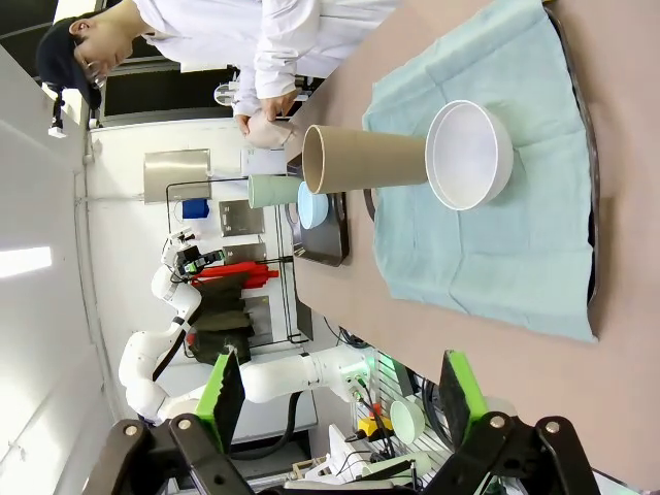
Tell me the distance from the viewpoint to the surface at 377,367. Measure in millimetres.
About 1059 mm.

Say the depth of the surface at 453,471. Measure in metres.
Estimated at 0.08 m.

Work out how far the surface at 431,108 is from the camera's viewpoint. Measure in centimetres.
Close to 46 cm.

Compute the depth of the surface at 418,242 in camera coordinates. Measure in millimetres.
Around 540 mm.

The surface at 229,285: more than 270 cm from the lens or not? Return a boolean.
True

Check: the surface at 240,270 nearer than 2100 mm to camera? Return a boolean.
False

